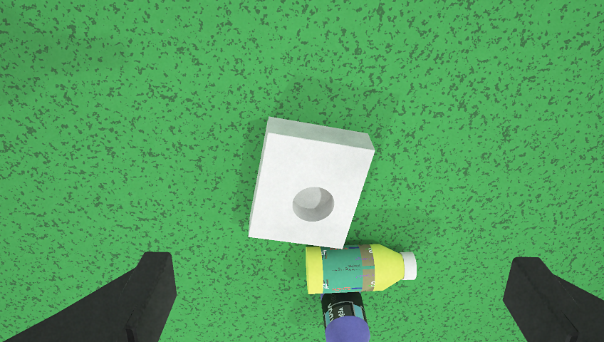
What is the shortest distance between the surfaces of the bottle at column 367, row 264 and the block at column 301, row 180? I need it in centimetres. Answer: about 1.2 centimetres
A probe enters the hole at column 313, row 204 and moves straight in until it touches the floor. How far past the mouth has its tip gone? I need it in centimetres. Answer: about 2.2 centimetres
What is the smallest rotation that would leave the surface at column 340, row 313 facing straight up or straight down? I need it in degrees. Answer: about 90°
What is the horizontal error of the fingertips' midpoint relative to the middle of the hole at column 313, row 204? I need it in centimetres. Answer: about 16.0 centimetres
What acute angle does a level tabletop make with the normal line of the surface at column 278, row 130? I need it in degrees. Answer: about 1°
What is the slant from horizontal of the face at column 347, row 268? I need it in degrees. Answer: about 44°
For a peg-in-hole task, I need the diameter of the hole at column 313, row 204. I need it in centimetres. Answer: about 4.1 centimetres
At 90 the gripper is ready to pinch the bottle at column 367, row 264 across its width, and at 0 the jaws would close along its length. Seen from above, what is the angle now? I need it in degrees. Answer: about 1°
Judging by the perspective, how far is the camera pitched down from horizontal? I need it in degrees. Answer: about 59°
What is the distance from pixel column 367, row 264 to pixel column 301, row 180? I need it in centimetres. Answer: about 12.3 centimetres
